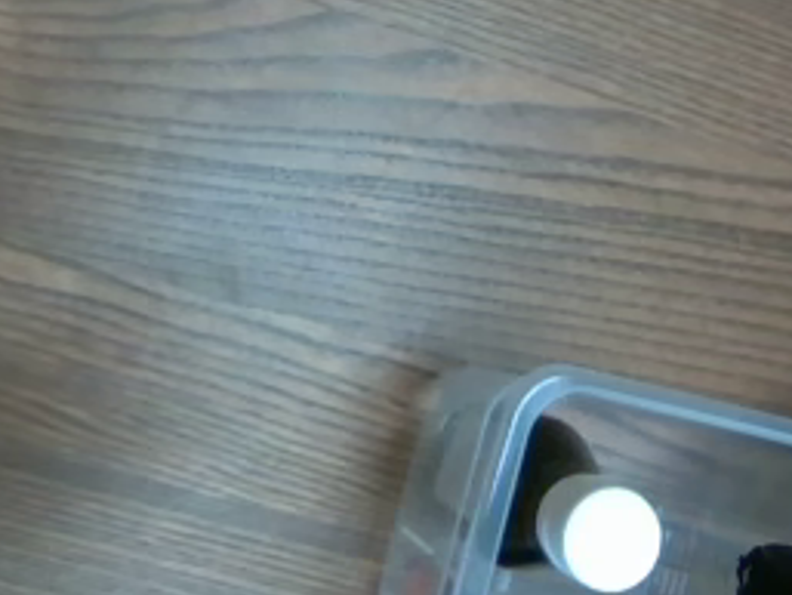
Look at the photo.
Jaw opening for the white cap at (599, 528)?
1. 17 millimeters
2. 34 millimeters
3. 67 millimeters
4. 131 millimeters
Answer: 2. 34 millimeters
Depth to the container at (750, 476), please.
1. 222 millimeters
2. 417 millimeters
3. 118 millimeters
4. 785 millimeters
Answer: 2. 417 millimeters
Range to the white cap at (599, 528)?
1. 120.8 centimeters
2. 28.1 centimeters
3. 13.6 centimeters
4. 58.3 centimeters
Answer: 2. 28.1 centimeters
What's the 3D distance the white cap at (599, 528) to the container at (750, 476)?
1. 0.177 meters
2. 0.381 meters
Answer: 1. 0.177 meters
